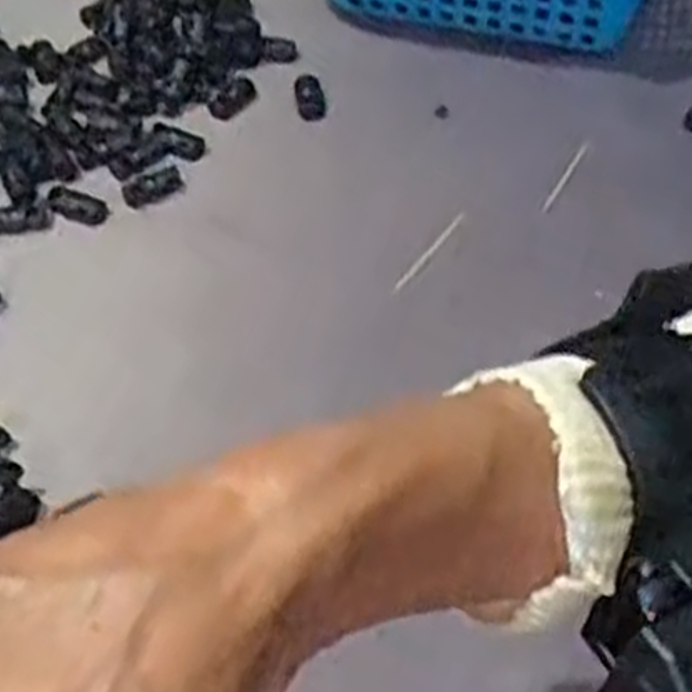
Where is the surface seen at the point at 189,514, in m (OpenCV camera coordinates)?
(-0.026, 0.028, 0.198)

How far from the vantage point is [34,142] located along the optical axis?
0.578m

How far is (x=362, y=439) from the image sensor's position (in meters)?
0.210

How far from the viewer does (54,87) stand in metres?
0.605

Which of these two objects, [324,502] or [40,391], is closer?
[324,502]

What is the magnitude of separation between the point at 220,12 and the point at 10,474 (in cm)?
30.8

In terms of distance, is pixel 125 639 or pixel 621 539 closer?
pixel 125 639

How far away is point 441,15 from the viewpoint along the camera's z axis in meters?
0.637

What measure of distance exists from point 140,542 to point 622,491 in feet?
0.319

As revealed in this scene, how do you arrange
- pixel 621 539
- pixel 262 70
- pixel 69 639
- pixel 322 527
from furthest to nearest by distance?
1. pixel 262 70
2. pixel 621 539
3. pixel 322 527
4. pixel 69 639

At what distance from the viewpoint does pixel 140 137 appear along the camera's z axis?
0.583 meters

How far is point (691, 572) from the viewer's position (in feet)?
0.802

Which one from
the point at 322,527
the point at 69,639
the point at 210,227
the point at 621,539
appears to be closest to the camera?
the point at 69,639

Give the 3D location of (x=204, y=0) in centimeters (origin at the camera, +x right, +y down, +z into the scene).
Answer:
(-7.8, -19.0, 64.5)

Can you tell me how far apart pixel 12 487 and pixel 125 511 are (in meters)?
0.255

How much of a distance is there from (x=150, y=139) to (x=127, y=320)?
0.369 ft

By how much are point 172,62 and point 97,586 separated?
1.525 ft

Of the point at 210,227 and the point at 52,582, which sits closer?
the point at 52,582

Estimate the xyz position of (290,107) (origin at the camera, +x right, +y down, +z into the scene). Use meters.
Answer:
(-0.028, -0.122, 0.600)

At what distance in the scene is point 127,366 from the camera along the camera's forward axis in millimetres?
501

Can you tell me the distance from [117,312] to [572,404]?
12.50 inches

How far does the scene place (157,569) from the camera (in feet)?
0.616

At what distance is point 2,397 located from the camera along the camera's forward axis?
0.480m
